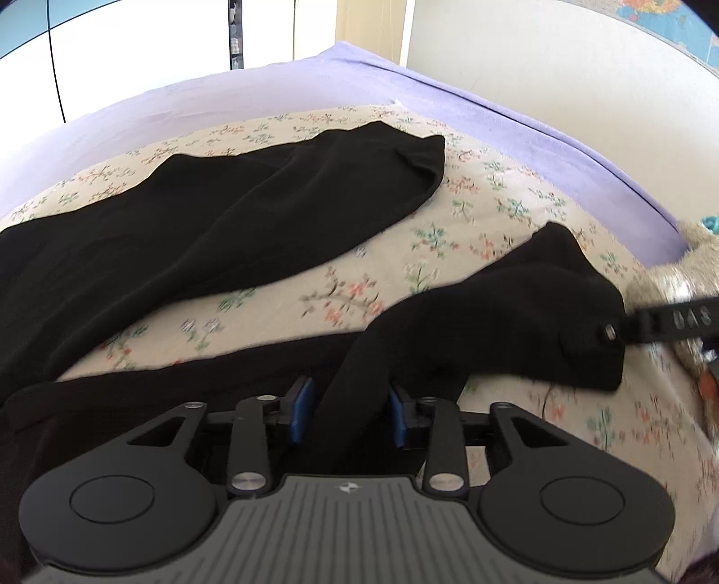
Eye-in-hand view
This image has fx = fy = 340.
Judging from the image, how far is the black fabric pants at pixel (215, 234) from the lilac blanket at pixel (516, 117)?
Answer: About 0.557 m, straight-line.
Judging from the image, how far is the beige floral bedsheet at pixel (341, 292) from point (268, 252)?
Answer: About 0.060 m, straight-line.
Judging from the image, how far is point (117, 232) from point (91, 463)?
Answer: About 0.258 m, straight-line.
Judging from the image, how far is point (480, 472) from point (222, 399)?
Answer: About 0.130 m, straight-line.
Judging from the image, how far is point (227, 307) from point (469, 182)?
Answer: About 0.272 m, straight-line.
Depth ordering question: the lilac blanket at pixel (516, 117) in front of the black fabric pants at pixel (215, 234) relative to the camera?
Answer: Nope
